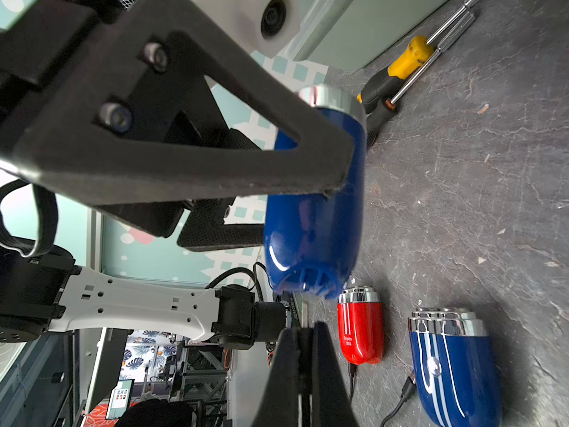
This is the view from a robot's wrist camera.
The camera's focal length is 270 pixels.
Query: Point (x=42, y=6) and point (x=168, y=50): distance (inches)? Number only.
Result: 1.4
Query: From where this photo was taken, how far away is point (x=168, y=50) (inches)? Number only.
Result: 3.4
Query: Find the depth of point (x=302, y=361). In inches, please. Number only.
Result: 3.3
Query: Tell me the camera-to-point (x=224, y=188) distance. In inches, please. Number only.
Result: 3.1
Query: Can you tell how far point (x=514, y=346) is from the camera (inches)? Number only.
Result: 6.6
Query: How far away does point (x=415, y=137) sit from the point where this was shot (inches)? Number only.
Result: 10.8
